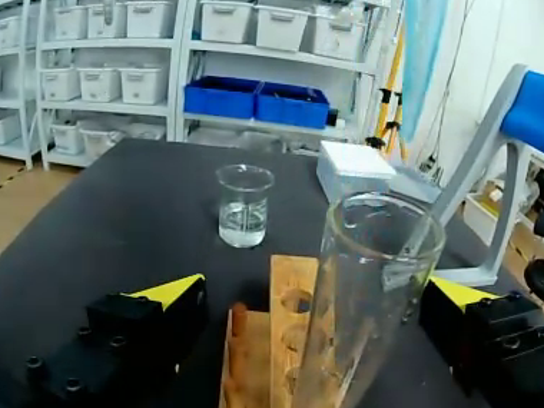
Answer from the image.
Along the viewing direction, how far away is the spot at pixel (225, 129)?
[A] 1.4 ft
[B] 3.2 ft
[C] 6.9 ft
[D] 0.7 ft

[C] 6.9 ft

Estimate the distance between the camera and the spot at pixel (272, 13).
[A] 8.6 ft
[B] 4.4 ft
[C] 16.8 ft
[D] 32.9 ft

[B] 4.4 ft

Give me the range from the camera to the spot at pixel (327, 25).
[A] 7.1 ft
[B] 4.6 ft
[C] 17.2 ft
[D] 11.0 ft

[B] 4.6 ft

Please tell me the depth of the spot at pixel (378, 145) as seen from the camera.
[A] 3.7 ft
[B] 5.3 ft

[B] 5.3 ft

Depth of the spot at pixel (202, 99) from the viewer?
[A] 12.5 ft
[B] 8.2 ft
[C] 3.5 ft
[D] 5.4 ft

[D] 5.4 ft

